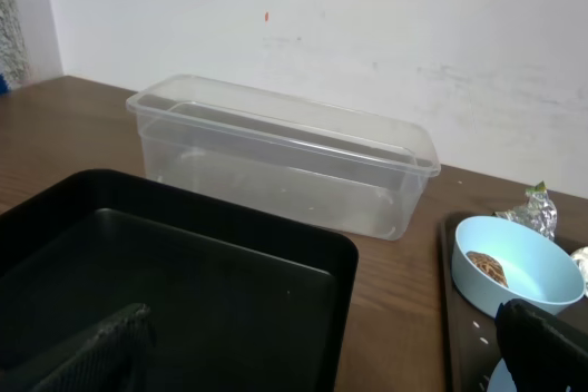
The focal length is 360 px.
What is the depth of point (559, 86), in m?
0.527
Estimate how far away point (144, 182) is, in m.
0.336
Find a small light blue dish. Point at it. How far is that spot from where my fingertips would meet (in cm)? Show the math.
Where the fingertips would meet: pixel (324, 320), depth ≈ 9.5 cm
Small light blue dish: pixel (544, 276), depth ≈ 36.2 cm
Forward = object depth - fingertip depth = 36.2 - 9.5 = 26.7 cm
Right of the fingertips ≈ 21.8 cm
Down from the fingertips ≈ 5.2 cm
Straight-line distance = √(forward² + right² + down²) = √(26.7² + 21.8² + 5.2²) = 34.9 cm
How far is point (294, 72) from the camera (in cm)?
57.6
